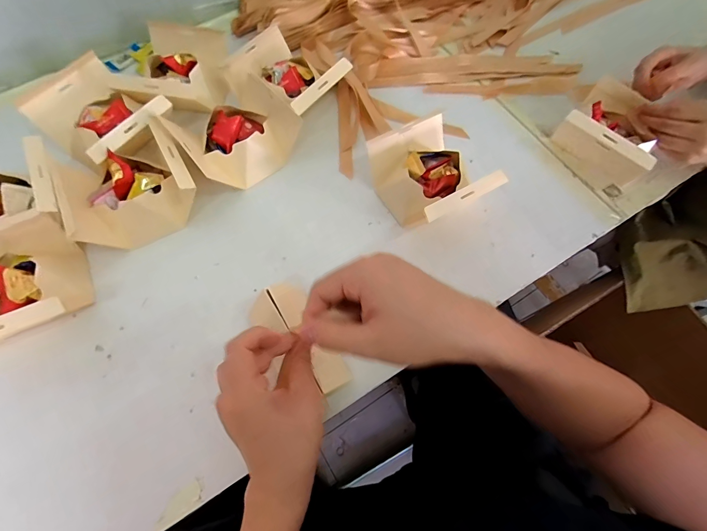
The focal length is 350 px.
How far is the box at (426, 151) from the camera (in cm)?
48.3
